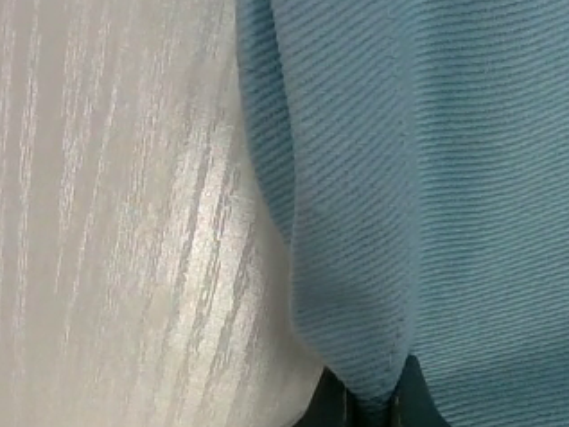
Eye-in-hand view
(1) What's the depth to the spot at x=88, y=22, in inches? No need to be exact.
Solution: 5 in, roughly.
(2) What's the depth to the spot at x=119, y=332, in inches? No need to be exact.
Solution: 6 in, roughly.
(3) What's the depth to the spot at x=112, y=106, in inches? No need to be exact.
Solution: 5 in, roughly.
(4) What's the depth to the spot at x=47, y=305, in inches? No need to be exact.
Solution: 6 in, roughly.
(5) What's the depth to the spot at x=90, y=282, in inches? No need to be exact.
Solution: 6 in, roughly.
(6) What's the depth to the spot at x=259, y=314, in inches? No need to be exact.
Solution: 6 in, roughly.
